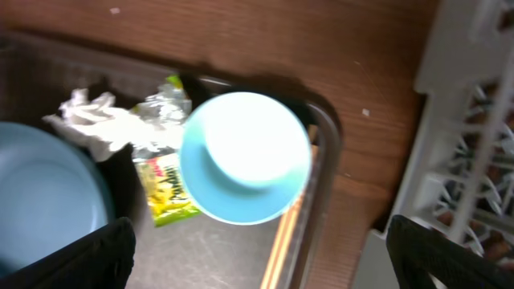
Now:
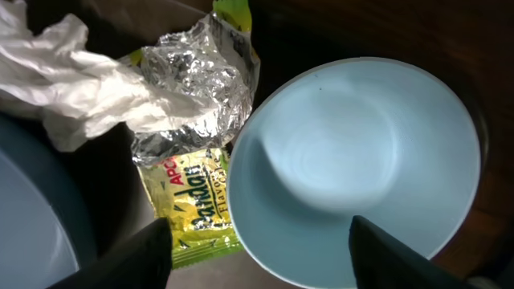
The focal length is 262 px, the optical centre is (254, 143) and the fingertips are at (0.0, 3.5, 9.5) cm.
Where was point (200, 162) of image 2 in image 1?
[173, 162]
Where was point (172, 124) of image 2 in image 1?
[155, 140]
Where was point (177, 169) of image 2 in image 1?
[159, 168]
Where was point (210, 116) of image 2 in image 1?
[174, 134]
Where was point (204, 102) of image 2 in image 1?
[170, 127]
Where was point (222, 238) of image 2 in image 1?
[187, 206]
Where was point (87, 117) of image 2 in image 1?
[111, 140]
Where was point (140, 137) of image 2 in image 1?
[138, 148]
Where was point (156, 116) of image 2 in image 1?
[146, 136]
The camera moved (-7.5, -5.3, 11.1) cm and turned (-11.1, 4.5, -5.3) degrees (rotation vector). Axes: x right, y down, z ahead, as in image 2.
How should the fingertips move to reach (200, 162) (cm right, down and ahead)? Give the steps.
Same point in image 1: (173, 162)
Lens distortion: small
Without the rotation = (173, 162) rotated by (11.1, -4.5, 5.3) degrees = (150, 102)
Parallax in y = 102 - 162 = -60 px
Pixels from centre = 102 - 143 = -41 px
Depth = (focal length × move down - pixels from centre × move ahead) / parallax = (262 × (-5.3) - (-41) × 11.1) / (-60) = (-1388.6 - (-455.1)) / (-60) = -933.5 / (-60) = 15.6 cm
Right of the camera = (x - centre x) × depth / focal length = (200 - 254) × 15.6 / 262 = -3.2 cm
Down from the camera = (y - centre y) × depth / focal length = (162 - 143) × 15.6 / 262 = 1.1 cm
Offset = (right, down, depth) - fingertips = (-3.2, 1.1, 15.6) - (0.0, 3.5, 9.5) = (-3.2, -2.4, 6.1) cm
Between the fingers? no
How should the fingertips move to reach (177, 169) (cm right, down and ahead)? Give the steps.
Same point in image 1: (159, 168)
Lens distortion: small
Without the rotation = (159, 168) rotated by (11.1, -4.5, 5.3) degrees = (135, 107)
Parallax in y = 107 - 169 = -62 px
Pixels from centre = 107 - 143 = -36 px
Depth = (focal length × move down - pixels from centre × move ahead) / parallax = (262 × (-5.3) - (-36) × 11.1) / (-62) = (-1388.6 - (-399.6)) / (-62) = -989 / (-62) = 16.0 cm
Right of the camera = (x - centre x) × depth / focal length = (177 - 254) × 16.0 / 262 = -4.7 cm
Down from the camera = (y - centre y) × depth / focal length = (169 - 143) × 16.0 / 262 = 1.6 cm
Offset = (right, down, depth) - fingertips = (-4.7, 1.6, 16.0) - (0.0, 3.5, 9.5) = (-4.7, -1.9, 6.5) cm
Between the fingers? no
